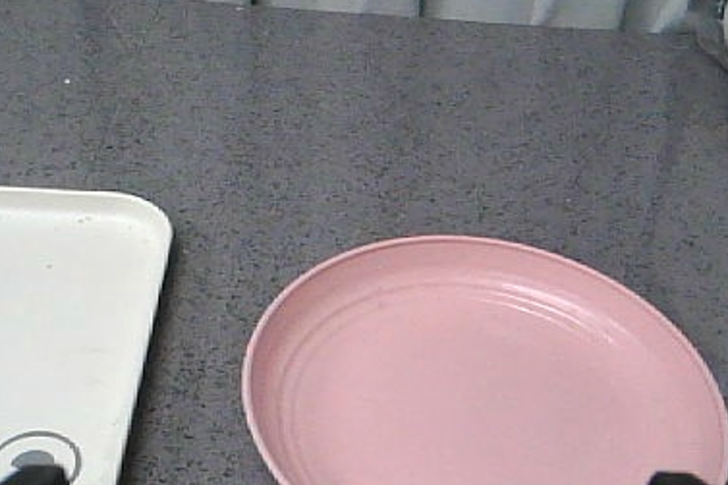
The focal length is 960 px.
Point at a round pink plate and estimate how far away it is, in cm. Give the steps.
Location: (468, 402)
Opposite edges: (245, 358), (725, 478)
Span in the image = sqrt((725 - 245)^2 + (478 - 358)^2) = 495 px
Physical span ≈ 19.2 cm
Depth = focal length * physical span / span in the image = 960 * 19.2 / 495 = 37.2 cm
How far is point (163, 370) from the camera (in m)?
0.423
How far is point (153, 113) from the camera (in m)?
0.592
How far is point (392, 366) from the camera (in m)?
0.424
